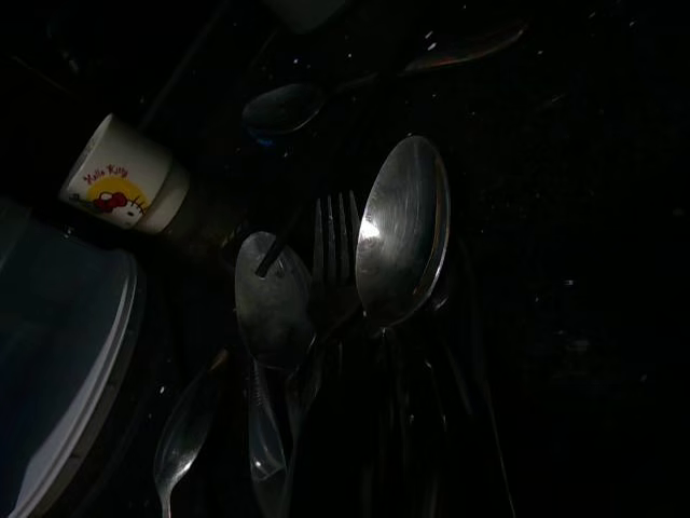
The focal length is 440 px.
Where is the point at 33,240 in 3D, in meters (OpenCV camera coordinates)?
(-0.223, -0.013, 0.303)

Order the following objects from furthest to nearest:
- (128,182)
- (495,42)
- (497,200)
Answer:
(128,182) → (495,42) → (497,200)

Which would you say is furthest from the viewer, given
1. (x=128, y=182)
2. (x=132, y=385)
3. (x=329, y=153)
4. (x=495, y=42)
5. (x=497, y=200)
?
(x=128, y=182)

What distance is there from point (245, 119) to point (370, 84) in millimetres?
116

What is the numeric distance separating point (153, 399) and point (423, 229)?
20.5 cm

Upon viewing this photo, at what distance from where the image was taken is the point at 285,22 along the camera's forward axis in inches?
14.17

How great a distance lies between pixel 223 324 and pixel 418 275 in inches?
5.65

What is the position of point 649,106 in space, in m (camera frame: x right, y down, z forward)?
(0.084, -0.042, 0.120)

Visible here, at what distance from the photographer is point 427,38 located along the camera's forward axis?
216mm

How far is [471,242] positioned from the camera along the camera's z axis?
12.5 cm

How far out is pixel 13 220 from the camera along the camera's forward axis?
0.28 meters

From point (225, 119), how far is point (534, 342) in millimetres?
344

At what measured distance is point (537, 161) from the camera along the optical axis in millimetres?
139

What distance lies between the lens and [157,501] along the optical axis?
8.00 inches

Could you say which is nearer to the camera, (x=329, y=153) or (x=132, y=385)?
(x=329, y=153)

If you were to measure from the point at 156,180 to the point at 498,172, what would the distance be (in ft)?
0.97

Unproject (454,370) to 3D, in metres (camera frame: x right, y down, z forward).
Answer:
(0.023, 0.025, 0.097)

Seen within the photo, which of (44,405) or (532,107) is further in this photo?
(44,405)

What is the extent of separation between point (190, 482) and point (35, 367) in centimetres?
21.2

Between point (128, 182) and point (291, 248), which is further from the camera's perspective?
point (128, 182)

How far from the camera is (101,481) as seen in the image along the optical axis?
0.25 meters

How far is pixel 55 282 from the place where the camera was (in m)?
0.32

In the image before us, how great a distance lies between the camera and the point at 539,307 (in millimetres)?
119
